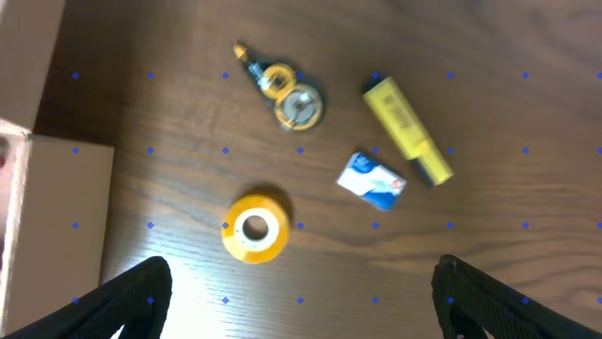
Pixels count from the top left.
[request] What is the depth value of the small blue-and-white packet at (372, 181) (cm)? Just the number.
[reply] 26.9
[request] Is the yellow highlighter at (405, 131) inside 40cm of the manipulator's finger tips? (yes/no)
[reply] yes
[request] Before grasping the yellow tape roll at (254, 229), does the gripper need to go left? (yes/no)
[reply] yes
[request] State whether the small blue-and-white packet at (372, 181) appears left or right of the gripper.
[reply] right
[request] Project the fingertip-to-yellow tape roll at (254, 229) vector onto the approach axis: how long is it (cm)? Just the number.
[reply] 15.2
